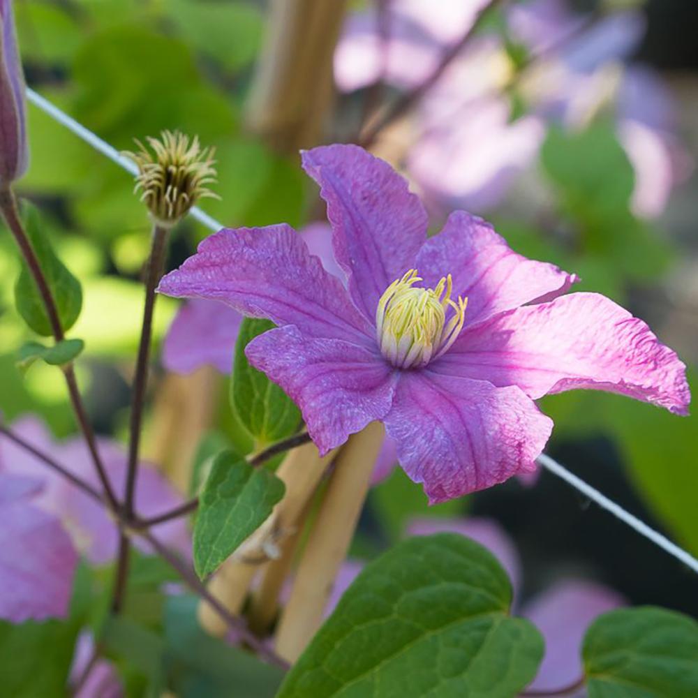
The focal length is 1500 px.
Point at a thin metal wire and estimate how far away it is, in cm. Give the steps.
Pixel: (106, 149)
Endpoints: (26, 91), (219, 229)
Span in pixels = √((219 − 26)² + (229 − 91)²) = 237 px
Physical span ≈ 5.4 cm
Distance from the camera = focal length × physical span ÷ span in pixels = 1500 × 5.4 ÷ 237 = 34.2 cm
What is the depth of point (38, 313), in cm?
32.3
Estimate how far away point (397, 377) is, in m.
0.306
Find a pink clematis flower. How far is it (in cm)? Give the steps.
Pixel: (423, 329)
Endpoints: (197, 254), (682, 413)
Span in pixels = √((682 − 197)² + (413 − 254)²) = 510 px
Physical span ≈ 10.1 cm
Distance from the camera = focal length × physical span ÷ span in pixels = 1500 × 10.1 ÷ 510 = 29.7 cm
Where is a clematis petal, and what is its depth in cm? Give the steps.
Pixel: (570, 352)
Endpoints: (457, 341), (683, 364)
Span in pixels = √((683 − 457)² + (364 − 341)²) = 227 px
Physical span ≈ 4.4 cm
Distance from the camera = focal length × physical span ÷ span in pixels = 1500 × 4.4 ÷ 227 = 29.1 cm
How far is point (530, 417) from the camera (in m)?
0.280
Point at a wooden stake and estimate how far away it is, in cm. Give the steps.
Pixel: (328, 541)
Endpoints: (286, 659), (374, 422)
Span in pixels = √((374 − 286)² + (659 − 422)²) = 253 px
Physical span ≈ 5.8 cm
Distance from the camera = focal length × physical span ÷ span in pixels = 1500 × 5.8 ÷ 253 = 34.4 cm
